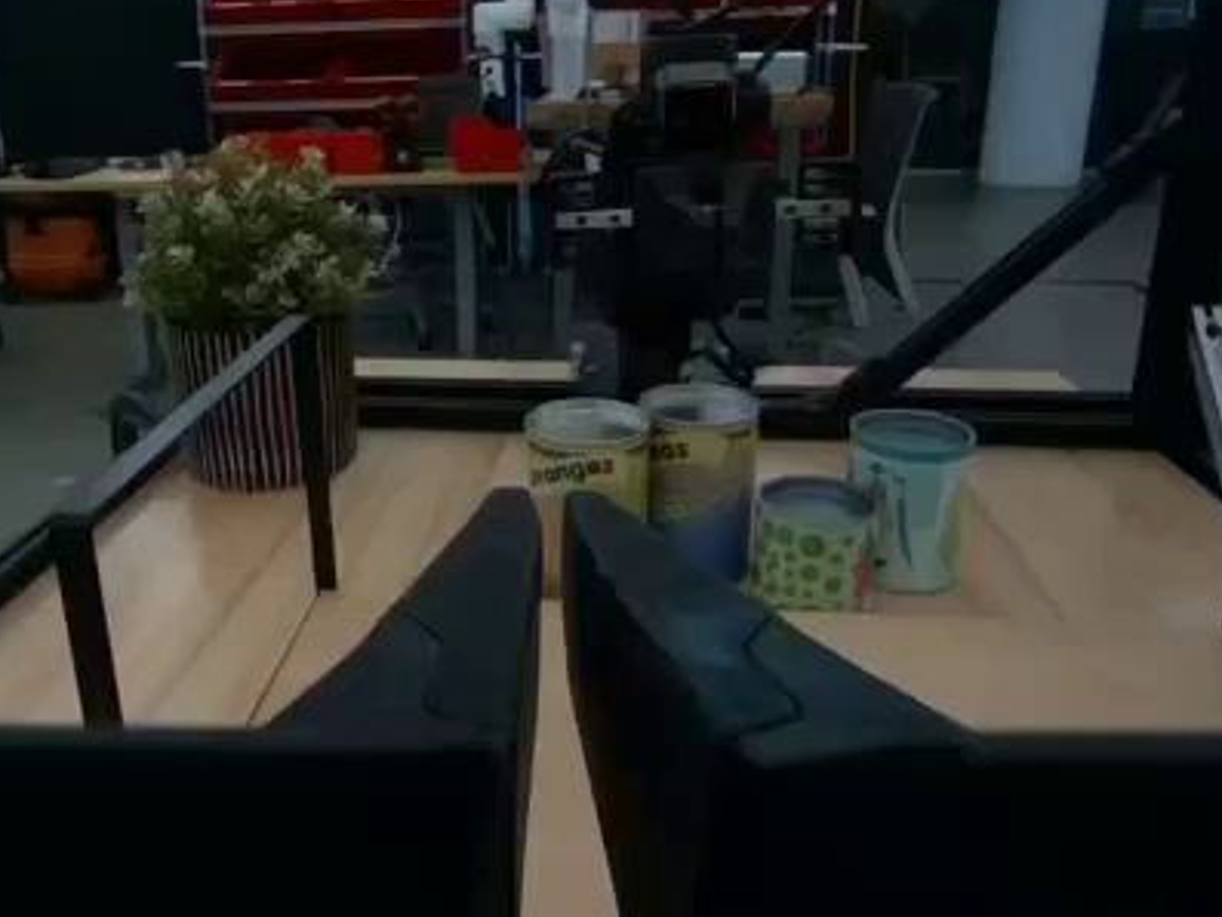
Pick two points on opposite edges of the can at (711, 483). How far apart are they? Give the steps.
Physical size ≈ 5.7 cm
Edges: (654, 483), (752, 483)
Size in the image = 752 − 654 = 98 px
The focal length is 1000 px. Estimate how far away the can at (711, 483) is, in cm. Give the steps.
Distance = focal length × physical size / size in the image = 1000 × 5.7 / 98 = 58.2 cm
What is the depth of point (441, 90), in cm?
312.8
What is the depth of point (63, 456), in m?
2.960
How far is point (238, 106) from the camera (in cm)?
377.2
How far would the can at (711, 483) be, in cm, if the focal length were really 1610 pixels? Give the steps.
Distance = focal length × physical size / size in the image = 1610 × 5.7 / 98 = 93.6 cm
